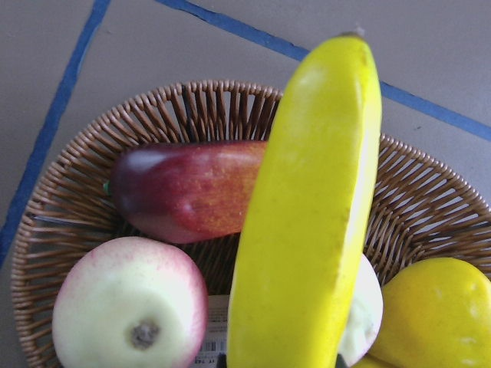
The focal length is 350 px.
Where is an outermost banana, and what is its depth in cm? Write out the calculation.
Position in the image: (302, 238)
Endpoints: (253, 193), (368, 216)
Size in pixels = sqrt((368 - 253)^2 + (216 - 193)^2) = 117 px
Real size: about 4.0 cm
Distance = focal length * real size / size in pixels = 350 * 4.0 / 117 = 12.0 cm
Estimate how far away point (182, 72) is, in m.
0.248
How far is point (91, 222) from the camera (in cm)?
22.5
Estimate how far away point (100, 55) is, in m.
0.243
